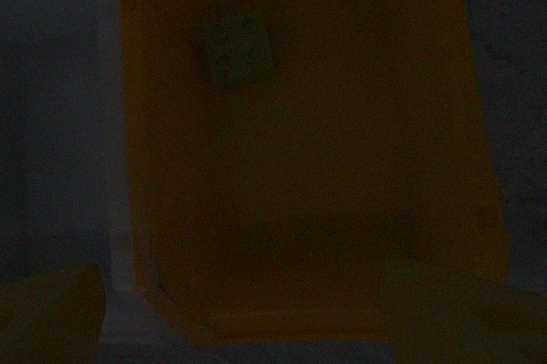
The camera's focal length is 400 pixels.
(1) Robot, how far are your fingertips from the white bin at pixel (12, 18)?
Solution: 7.6 in.
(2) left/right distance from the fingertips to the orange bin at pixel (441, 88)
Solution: 2.7 in to the right.
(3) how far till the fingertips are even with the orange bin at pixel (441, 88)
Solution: 2.4 in.
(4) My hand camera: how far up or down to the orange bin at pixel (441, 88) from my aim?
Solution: 1.0 in up.
